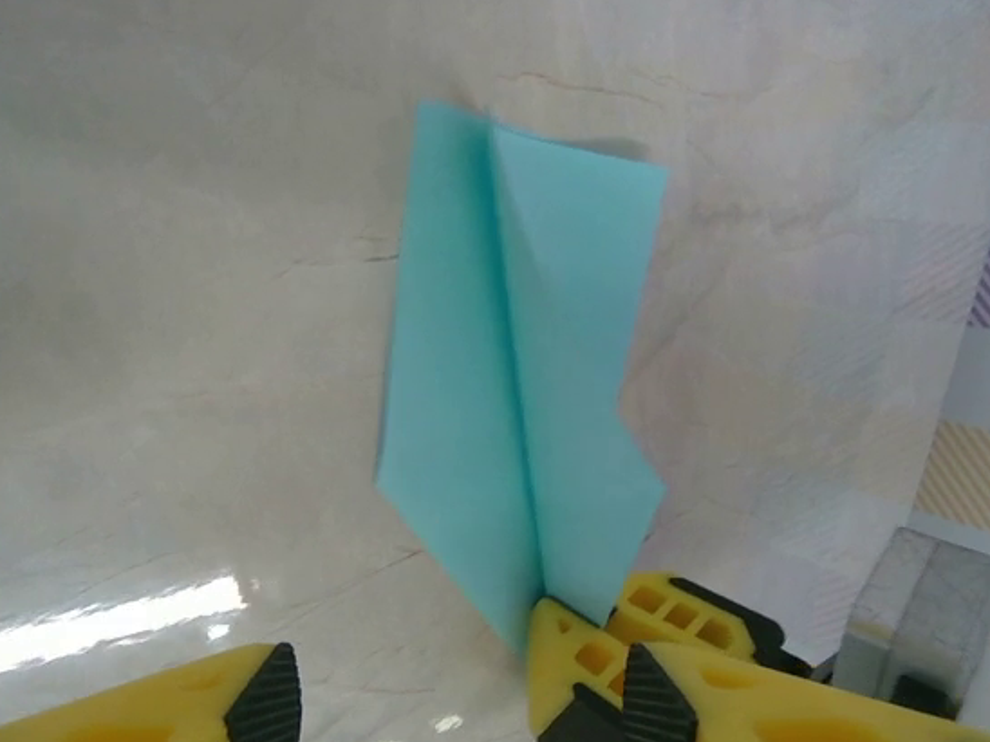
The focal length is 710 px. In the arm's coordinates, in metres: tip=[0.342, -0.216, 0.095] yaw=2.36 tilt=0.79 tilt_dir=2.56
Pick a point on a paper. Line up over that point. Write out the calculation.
Paper: pixel (513, 470)
Going straight down, the gripper lands at: (196, 503)
Offset right in the picture ≈ 0.097 m
Offset up in the picture ≈ -0.021 m (as if seen from straight overhead; perspective puts the point's pixel above the landing spot)
Picture right, in the arm's axes = (cos(yaw), sin(yaw)) = (cos(2.36), sin(2.36)) = (-0.710, 0.704)
Picture up, in the arm's axes = (-sin(yaw), cos(yaw)) = (-0.704, -0.710)
Move = offset right * picture right + offset up * picture up = 0.097 * (-0.710, 0.704) + (-0.021) * (-0.704, -0.710) = (-0.054, 0.083) m
Goal = tip + move = (0.342, -0.216) + (-0.054, 0.083) = (0.288, -0.133) m
Length of the move = sqrt((-0.054)^2 + 0.083^2) = 0.099 m
Lined up before the move (within 0.02 m)? 0.099 >= 0.02, so no
